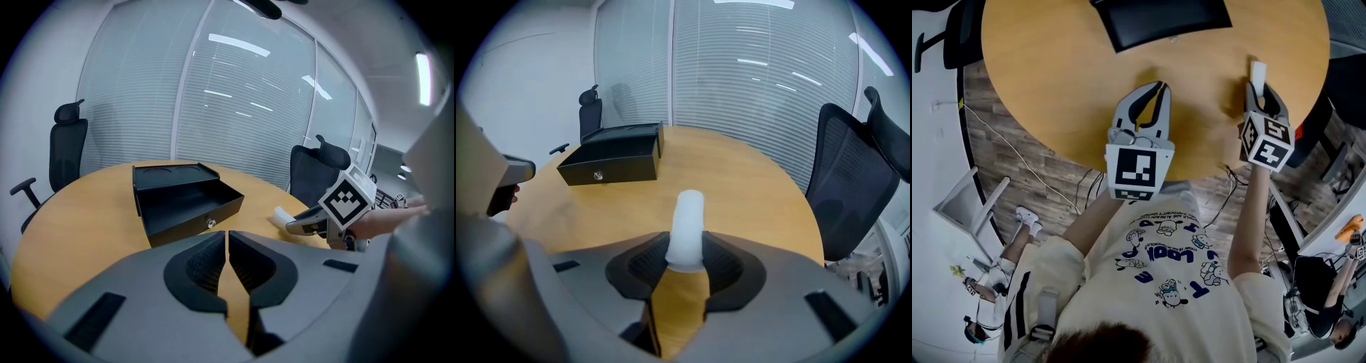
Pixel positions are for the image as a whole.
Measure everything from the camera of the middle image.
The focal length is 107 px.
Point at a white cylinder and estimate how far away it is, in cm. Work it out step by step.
Location: (686, 227)
Opposite edges: (671, 227), (703, 228)
Size in pixels = √((703 - 671)² + (228 - 227)²) = 32 px
Real size ≈ 3.1 cm
Depth = focal length × real size / size in pixels = 107 × 3.1 / 32 = 10.4 cm
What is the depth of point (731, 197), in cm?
18.7
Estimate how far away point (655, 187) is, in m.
0.20
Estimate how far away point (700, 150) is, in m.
0.35
